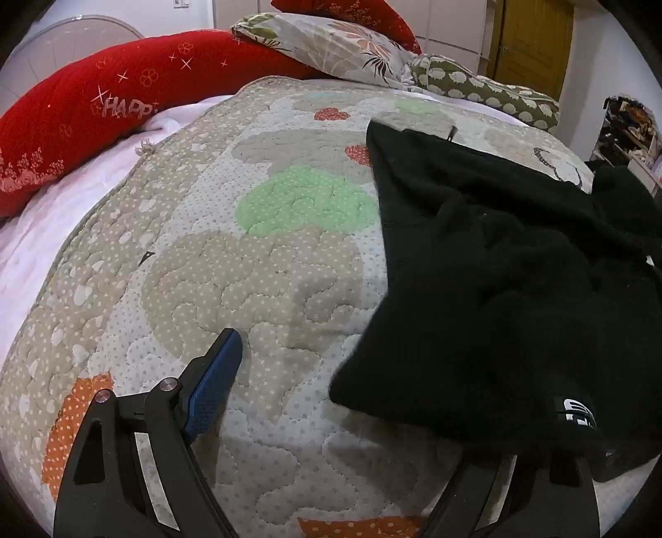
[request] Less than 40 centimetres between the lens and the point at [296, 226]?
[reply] yes
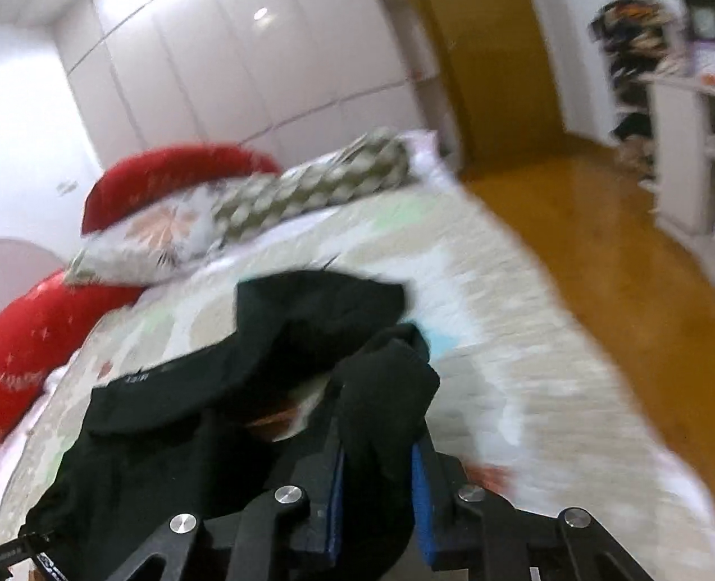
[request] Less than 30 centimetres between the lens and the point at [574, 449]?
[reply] yes
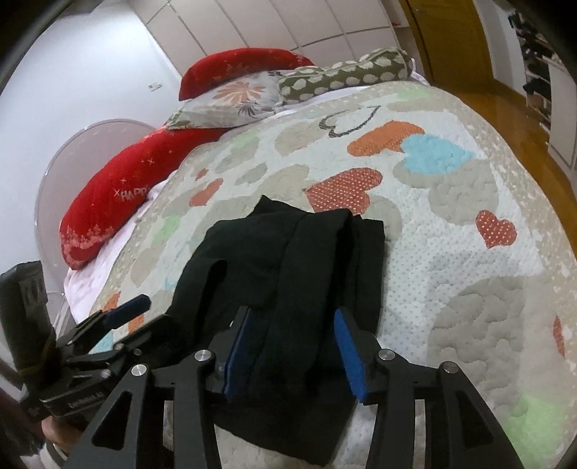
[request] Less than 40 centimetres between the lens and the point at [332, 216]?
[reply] yes
